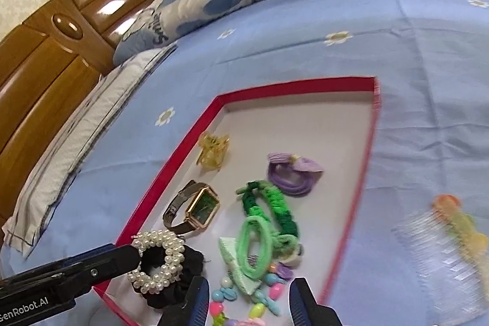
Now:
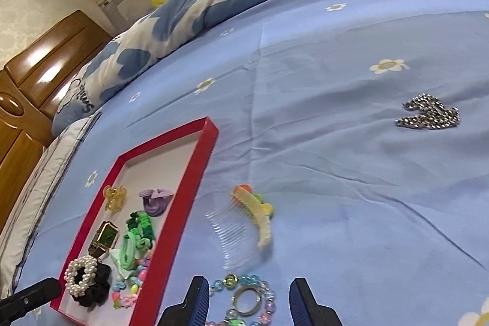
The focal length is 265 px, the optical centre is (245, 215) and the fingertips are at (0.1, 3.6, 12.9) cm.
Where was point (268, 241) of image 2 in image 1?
out of view
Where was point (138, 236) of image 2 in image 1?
[269, 225]
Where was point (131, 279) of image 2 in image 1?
[257, 293]
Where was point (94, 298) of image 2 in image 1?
[173, 300]
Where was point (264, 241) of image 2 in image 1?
out of view
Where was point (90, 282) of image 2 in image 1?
[173, 278]
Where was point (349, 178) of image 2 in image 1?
out of view
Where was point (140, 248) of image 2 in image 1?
[278, 247]
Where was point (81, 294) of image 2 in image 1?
[153, 292]
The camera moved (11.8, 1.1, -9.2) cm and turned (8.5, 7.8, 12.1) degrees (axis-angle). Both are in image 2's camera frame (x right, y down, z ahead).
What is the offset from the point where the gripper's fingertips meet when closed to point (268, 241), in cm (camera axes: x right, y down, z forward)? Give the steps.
Same point in image 1: out of view, so can't triangulate
Depth ~ 21.0 cm
Right of the camera = (x - centre x) * depth / focal length = (268 - 245) * 21.0 / 265 = 1.8 cm
Down from the camera = (y - centre y) * depth / focal length = (241 - 215) * 21.0 / 265 = 2.1 cm
From the fingertips = (right, down, depth) - fingertips = (1.8, 2.1, 21.0) - (0.1, 3.6, 12.9) = (1.7, -1.5, 8.1) cm
Between the fingers? no
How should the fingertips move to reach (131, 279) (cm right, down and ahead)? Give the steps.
Same point in image 1: (257, 293)
Lens distortion: too large to triangulate
Depth ~ 25.5 cm
Right of the camera ~ -12.0 cm
Down from the camera ~ 6.6 cm
From the fingertips = (right, down, depth) - fingertips = (-12.0, 6.6, 25.5) - (0.1, 3.6, 12.9) = (-12.1, 3.0, 12.6) cm
Between the fingers? no
